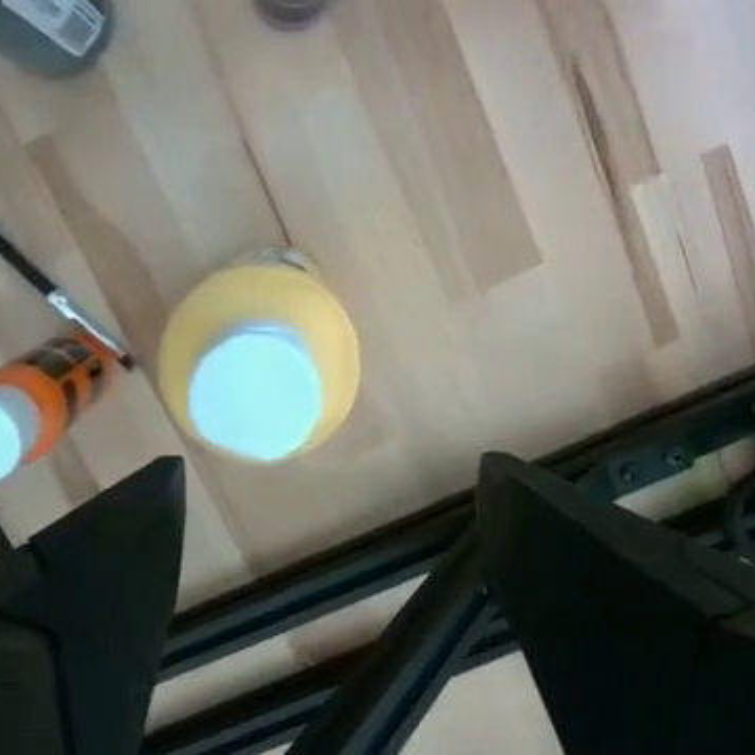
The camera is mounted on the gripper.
### Required end-effector translation to the yellow paint bottle at pixel [256, 363] (meters)?
left 0.016, up 0.009 and forward 0.032

### So if I just push forward from here, do I pass within 0.05 meters of the orange bottle at pixel [1, 428]? Return a boolean.
false

